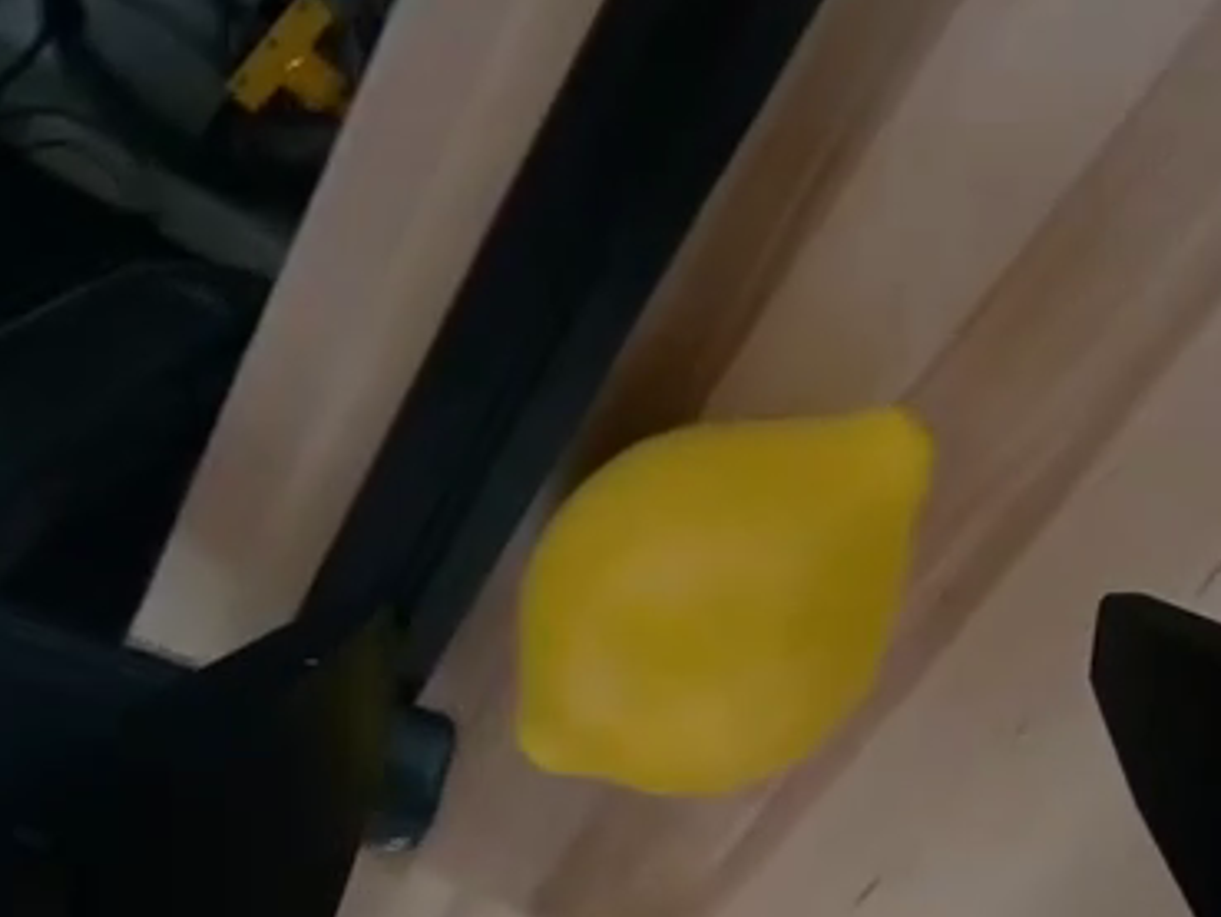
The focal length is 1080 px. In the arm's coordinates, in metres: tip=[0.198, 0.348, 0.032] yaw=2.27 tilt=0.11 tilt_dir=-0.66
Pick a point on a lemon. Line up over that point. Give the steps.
Lemon: at (716, 594)
Spot straight below the gripper: (757, 607)
Gap right in the picture ≈ -0.004 m
Gap up in the picture ≈ 0.001 m
Picture right, in the arm's axes = (cos(yaw), sin(yaw)) = (cos(2.27), sin(2.27)) = (-0.644, 0.765)
Picture up, in the arm's axes = (-sin(yaw), cos(yaw)) = (-0.765, -0.644)
Move = gap right × picture right + gap up × picture up = -0.004 × (-0.644, 0.765) + 0.001 × (-0.765, -0.644) = (0.002, -0.004) m
New position = tip + move = (0.198, 0.348) + (0.002, -0.004) = (0.200, 0.344) m
Distance to move = √(0.002² + (-0.004)²) = 0.004 m
Lined up already (within 0.02 m)? 0.004 < 0.02, so yes
